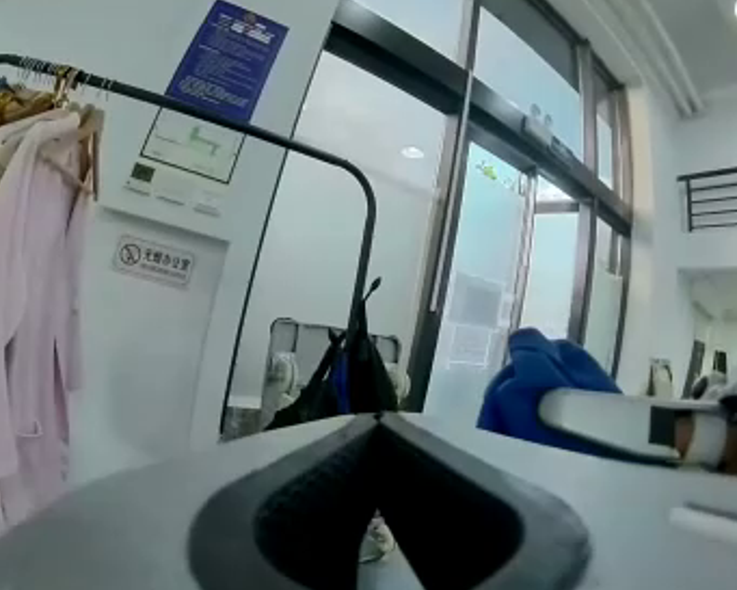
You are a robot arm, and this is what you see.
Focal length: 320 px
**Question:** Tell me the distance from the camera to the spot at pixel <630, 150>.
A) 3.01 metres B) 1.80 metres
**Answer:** A

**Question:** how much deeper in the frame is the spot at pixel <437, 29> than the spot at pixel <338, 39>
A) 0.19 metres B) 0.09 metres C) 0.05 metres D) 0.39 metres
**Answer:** D

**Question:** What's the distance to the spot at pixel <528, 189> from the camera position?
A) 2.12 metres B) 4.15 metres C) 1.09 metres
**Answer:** A

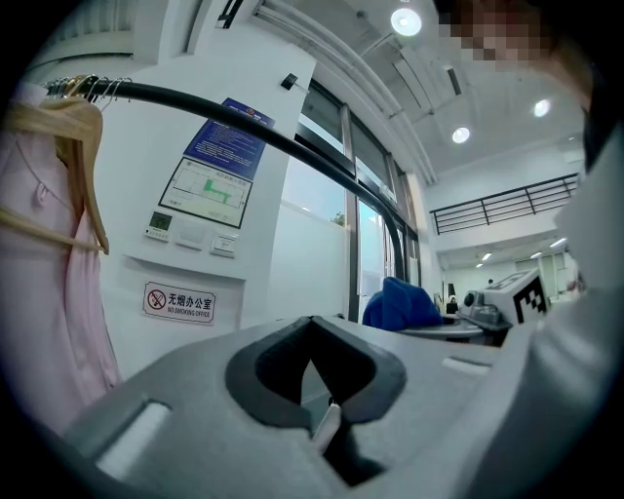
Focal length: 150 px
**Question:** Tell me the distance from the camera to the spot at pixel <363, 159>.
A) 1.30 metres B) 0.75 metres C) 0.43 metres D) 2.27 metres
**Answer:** D

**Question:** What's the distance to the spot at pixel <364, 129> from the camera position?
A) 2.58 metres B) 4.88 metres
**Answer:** A

